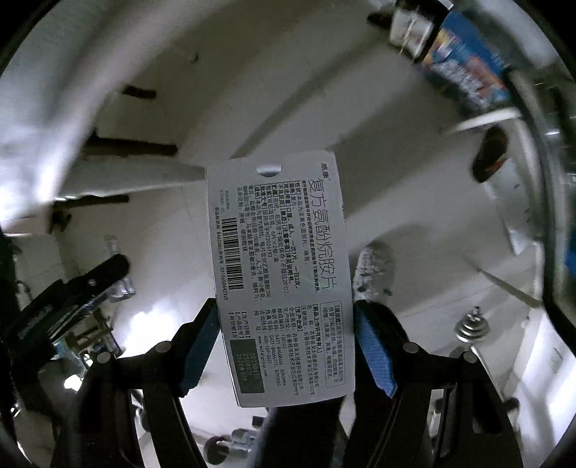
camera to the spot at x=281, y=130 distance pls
63.0 centimeters
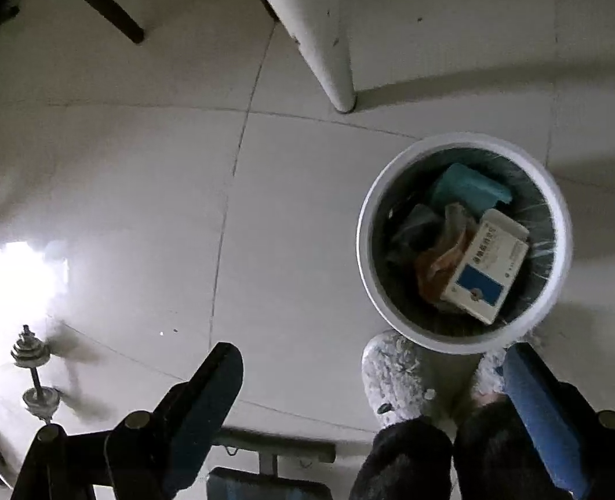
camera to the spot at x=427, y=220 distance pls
46.8 centimeters
